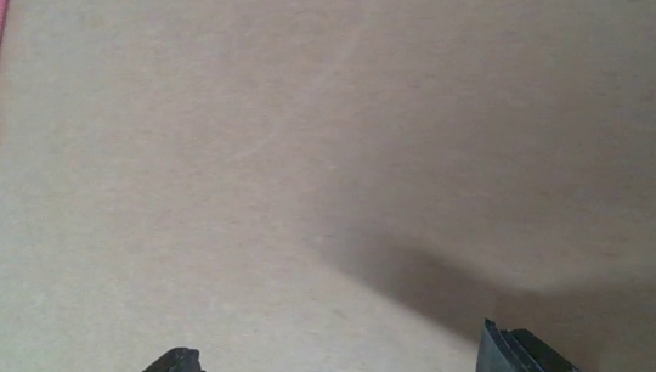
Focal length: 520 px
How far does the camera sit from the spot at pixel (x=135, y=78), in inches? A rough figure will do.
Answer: 6in.
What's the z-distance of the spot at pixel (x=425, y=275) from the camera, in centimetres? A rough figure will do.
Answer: 10cm.
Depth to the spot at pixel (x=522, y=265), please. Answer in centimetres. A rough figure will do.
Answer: 9cm.
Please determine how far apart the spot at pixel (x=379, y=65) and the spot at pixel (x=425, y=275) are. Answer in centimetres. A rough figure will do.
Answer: 4cm.
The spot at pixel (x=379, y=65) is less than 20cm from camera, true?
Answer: Yes.
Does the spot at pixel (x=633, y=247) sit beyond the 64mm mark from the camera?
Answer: Yes.
